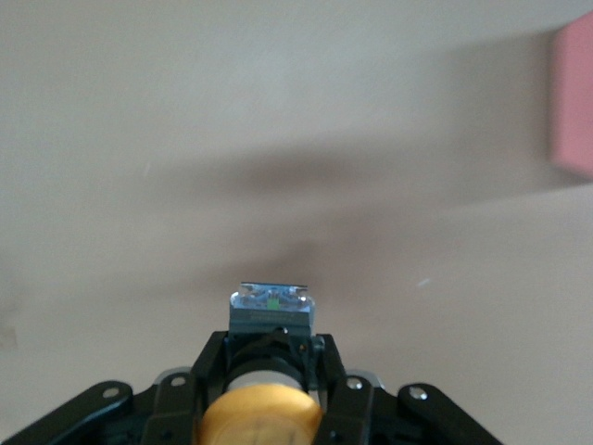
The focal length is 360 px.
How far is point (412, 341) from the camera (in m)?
0.30
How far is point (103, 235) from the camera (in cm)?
27.7
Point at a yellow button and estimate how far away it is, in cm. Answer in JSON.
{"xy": [261, 419], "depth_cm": 9.8}
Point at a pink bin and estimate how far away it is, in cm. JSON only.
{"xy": [576, 102], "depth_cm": 25.2}
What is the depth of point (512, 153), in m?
0.26
